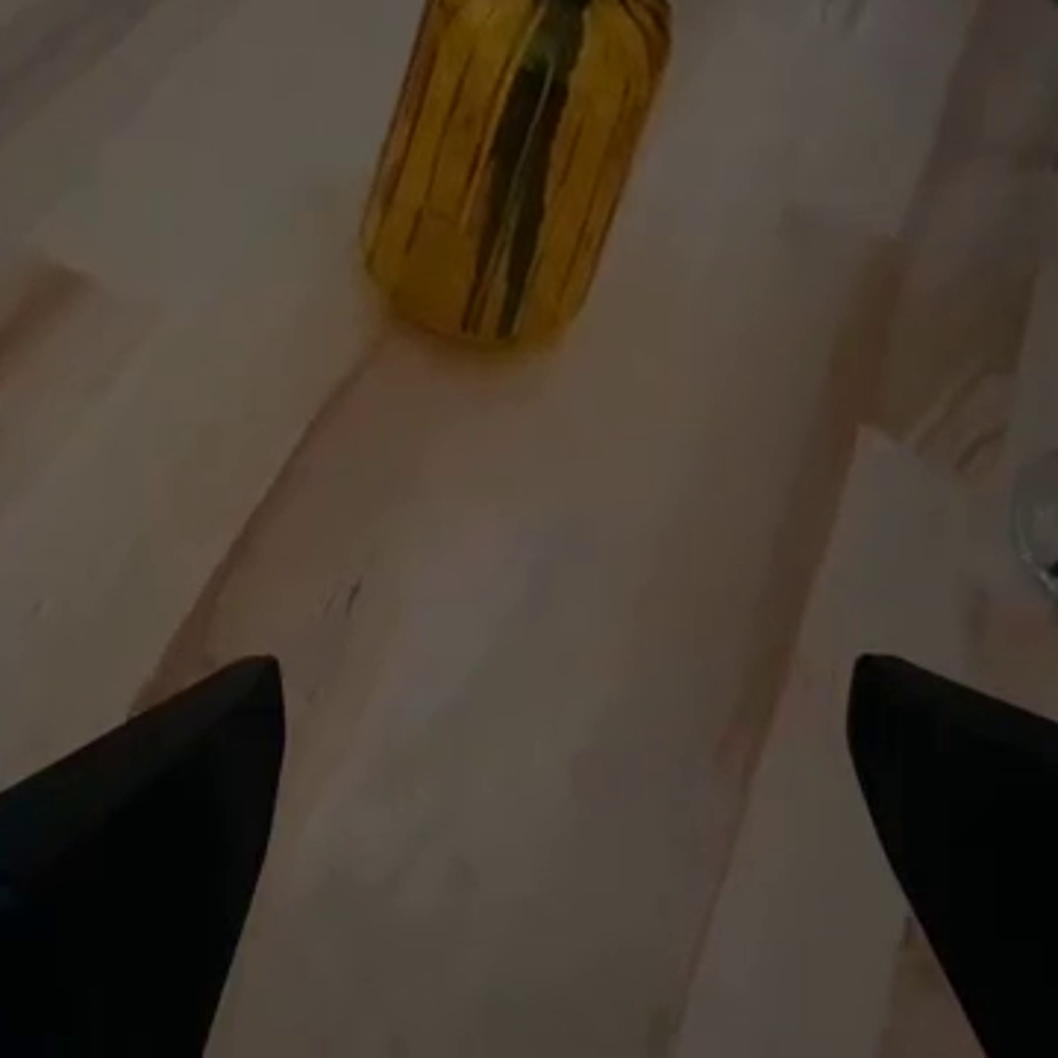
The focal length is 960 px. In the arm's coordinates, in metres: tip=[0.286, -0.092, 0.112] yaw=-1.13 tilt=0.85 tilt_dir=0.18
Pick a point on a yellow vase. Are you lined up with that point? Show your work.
Yellow vase: pixel (533, 72)
Spot straight below the gripper: (383, 852)
Offset right in the image ≈ 0.010 m
Offset up in the image ≈ 0.149 m
Image right, in the arm's axes = (cos(yaw), sin(yaw)) = (cos(-1.13), sin(-1.13)) = (0.427, -0.904)
Image up, in the arm's axes = (-sin(yaw), cos(yaw)) = (0.904, 0.427)
Move = offset right × image right + offset up × image up = 0.010 × (0.427, -0.904) + 0.149 × (0.904, 0.427) = (0.139, 0.055) m
New position = tip + move = (0.286, -0.092) + (0.139, 0.055) = (0.425, -0.037) m
Length of the move = √(0.139² + 0.055²) = 0.149 m
Lined up (within 0.02 m)? 0.149 ≥ 0.02, so no
